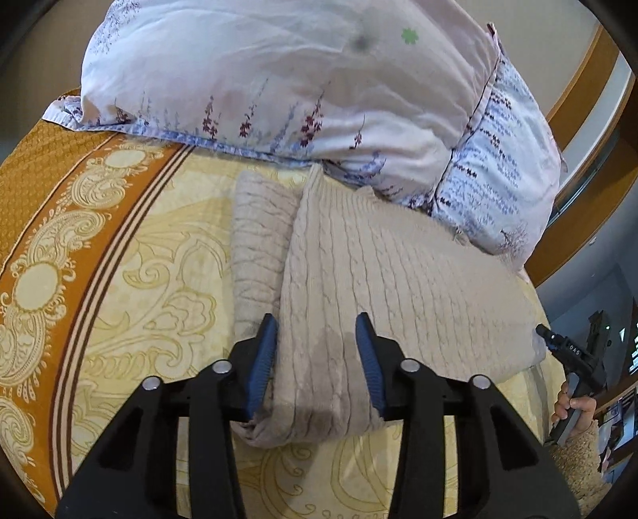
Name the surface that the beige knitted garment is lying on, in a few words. A bed with a patterned bedspread
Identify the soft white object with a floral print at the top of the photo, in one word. Pillow
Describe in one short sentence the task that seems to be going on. A cable-knit garment is being folded on a bed using grippers.
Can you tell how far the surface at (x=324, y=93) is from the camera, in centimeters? 20.0
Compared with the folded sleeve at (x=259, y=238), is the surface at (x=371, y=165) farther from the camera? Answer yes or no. yes
